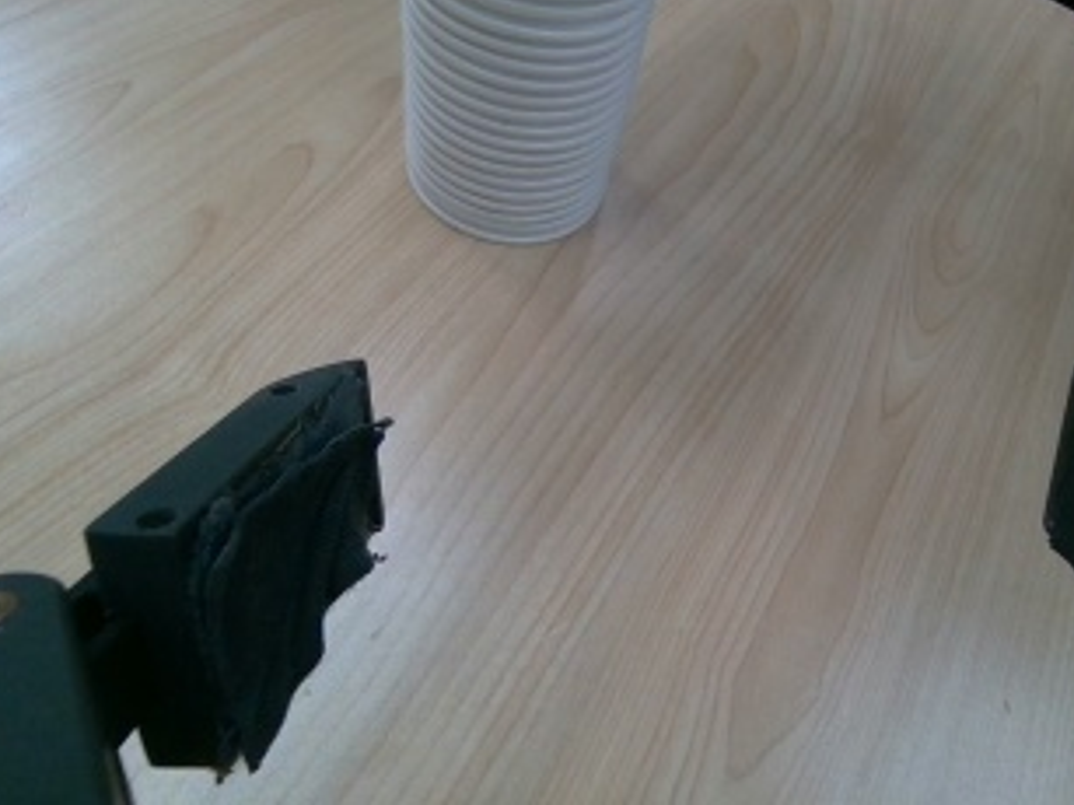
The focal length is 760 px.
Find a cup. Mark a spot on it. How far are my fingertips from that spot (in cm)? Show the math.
Where the fingertips would meet: at (704, 398), depth ≈ 11.2 cm
Cup: at (526, 33), depth ≈ 19.9 cm
Forward = object depth - fingertip depth = 19.9 - 11.2 = 8.7 cm
Right of the fingertips ≈ -3.9 cm
Down from the fingertips ≈ -9.4 cm
Total distance = √(forward² + right² + down²) = √(8.7² + (-3.9)² + (-9.4)²) = 13.4 cm
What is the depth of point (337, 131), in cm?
27.4
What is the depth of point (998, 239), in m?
0.324
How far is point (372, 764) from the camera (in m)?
0.175
